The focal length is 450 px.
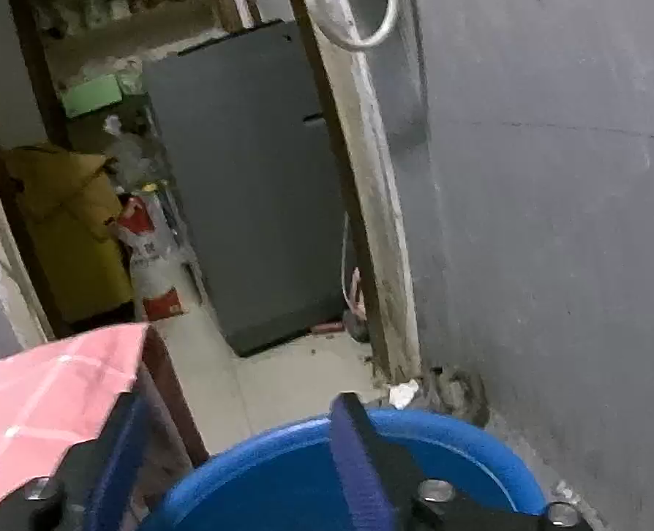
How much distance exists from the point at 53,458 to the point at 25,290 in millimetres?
646

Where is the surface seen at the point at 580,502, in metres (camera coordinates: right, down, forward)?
(0.462, 0.385, 0.606)

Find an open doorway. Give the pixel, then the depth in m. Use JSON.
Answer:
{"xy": [118, 91], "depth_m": 1.603}

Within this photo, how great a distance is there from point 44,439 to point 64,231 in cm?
151.4

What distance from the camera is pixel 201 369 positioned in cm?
126.3

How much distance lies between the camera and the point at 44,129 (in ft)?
5.220

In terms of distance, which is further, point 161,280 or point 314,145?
point 161,280

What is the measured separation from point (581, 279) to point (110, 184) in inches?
62.26

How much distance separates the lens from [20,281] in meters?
0.690

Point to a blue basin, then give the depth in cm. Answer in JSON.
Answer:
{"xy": [491, 457], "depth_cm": 26.2}

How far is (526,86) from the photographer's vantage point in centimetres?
53.8

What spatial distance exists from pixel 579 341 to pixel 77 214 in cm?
160.4

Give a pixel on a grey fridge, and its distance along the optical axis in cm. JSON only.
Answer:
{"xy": [243, 179], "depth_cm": 111.7}

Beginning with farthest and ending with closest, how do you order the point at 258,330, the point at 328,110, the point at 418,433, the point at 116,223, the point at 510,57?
the point at 116,223, the point at 258,330, the point at 328,110, the point at 510,57, the point at 418,433

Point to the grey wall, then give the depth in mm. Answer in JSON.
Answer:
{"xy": [601, 164], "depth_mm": 462}

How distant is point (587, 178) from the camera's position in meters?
0.492

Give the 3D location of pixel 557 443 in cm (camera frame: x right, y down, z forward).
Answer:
(42.0, 29.6, 67.0)

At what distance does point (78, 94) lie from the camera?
61.01 inches

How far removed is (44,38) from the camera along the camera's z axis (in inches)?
59.79

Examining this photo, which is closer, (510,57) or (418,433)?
(418,433)

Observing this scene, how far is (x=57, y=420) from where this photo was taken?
0.779 feet
